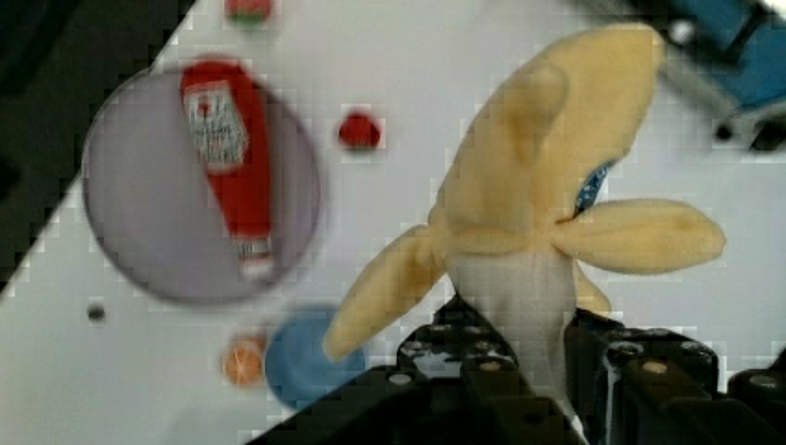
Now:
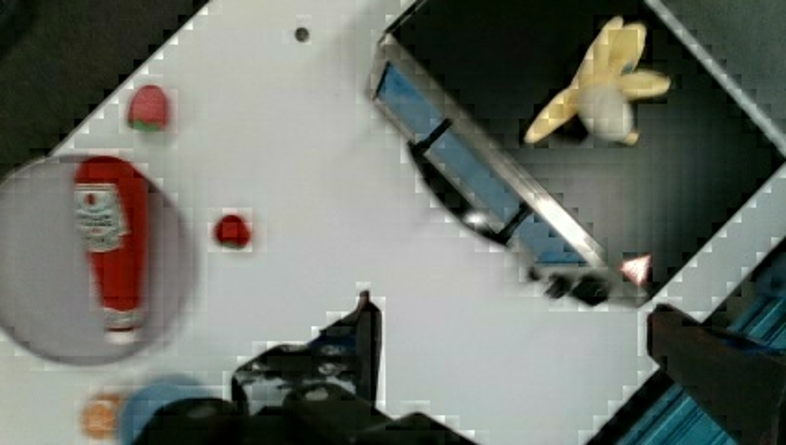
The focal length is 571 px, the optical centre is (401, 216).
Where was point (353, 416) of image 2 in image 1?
on the gripper
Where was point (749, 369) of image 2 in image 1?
on the gripper
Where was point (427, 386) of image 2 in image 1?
out of view
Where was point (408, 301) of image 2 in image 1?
out of view
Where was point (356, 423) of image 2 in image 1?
on the gripper
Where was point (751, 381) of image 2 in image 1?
on the gripper
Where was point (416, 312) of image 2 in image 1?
out of view
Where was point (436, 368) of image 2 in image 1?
out of view
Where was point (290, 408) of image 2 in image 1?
on the gripper
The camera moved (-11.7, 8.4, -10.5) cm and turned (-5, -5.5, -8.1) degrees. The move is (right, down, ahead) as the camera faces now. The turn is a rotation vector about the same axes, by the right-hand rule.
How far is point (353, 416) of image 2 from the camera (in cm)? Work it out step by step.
Same point in image 1: it moves with the camera, so can't triangulate
Depth: about 9.5 cm
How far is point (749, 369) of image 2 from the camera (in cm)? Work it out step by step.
Same point in image 1: it moves with the camera, so can't triangulate
Depth: about 12.3 cm
